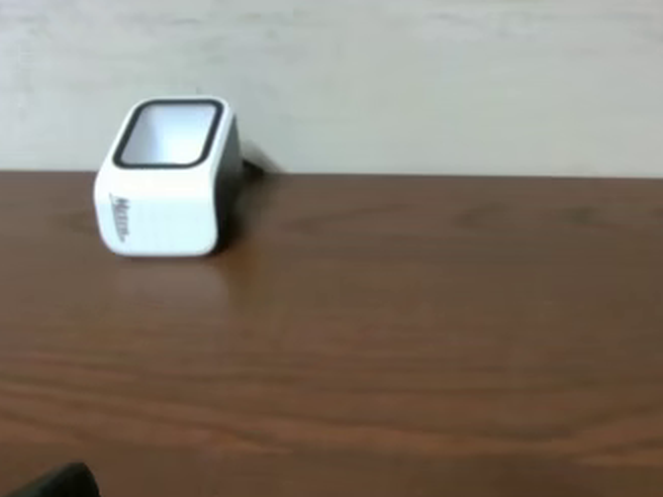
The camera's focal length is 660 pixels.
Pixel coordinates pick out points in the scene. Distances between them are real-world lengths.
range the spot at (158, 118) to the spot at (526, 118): 30.4 centimeters.
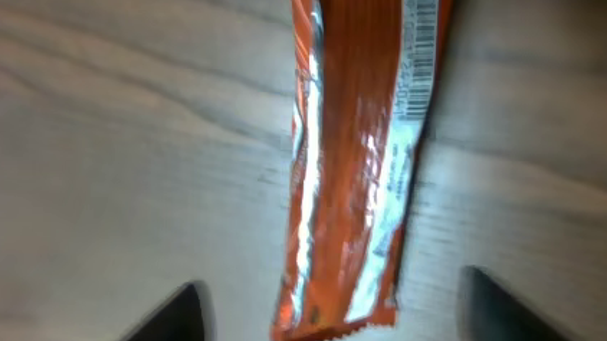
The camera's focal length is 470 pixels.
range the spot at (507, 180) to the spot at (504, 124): 2.0 centimeters.
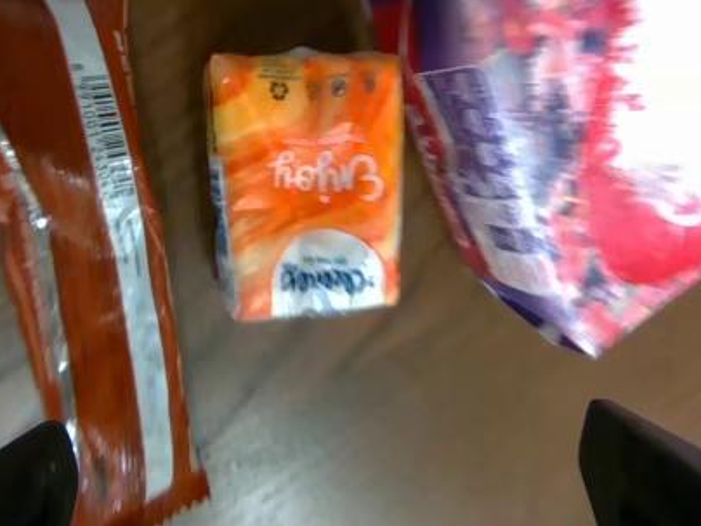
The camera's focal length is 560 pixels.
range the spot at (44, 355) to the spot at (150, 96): 7.8 centimeters.
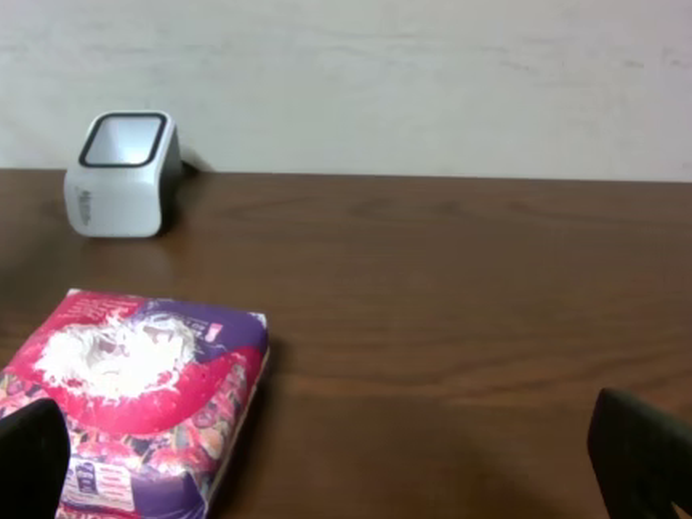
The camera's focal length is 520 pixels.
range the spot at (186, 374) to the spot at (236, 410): 3.0 centimeters.
